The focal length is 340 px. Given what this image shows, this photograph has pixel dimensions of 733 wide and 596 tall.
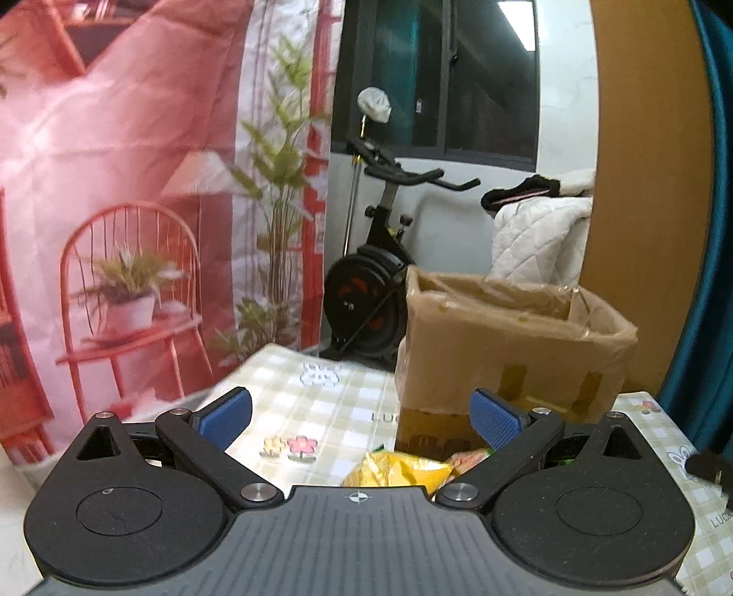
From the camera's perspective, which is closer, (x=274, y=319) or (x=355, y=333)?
(x=274, y=319)

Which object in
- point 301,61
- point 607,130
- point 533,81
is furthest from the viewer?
point 533,81

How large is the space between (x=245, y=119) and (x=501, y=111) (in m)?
1.211

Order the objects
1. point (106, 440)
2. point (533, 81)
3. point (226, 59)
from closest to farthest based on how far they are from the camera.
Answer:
point (106, 440) < point (226, 59) < point (533, 81)

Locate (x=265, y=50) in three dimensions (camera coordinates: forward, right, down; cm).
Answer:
(82.4, -30.5, -82.1)

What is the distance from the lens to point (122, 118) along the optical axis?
59.2 cm

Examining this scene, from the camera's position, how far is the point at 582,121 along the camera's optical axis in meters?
1.044

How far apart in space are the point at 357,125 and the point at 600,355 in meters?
1.843

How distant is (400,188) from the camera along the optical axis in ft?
5.528

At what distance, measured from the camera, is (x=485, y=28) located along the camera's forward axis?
1258 mm

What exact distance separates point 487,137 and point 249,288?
1.309 meters

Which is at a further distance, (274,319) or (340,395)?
(274,319)

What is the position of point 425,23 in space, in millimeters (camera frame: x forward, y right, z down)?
(1458, 366, -1675)

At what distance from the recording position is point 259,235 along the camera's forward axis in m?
1.066

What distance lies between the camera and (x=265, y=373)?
644 mm

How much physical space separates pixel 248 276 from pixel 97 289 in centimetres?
50.0

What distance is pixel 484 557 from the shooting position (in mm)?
42

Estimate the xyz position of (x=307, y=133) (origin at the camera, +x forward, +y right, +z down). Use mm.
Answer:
(1075, -193, -618)

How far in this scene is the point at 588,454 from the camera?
0.216 feet

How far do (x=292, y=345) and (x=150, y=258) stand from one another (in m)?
0.671

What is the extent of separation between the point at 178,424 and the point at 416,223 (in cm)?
169.8

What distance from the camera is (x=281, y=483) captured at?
39.4 cm

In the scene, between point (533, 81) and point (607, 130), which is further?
point (533, 81)
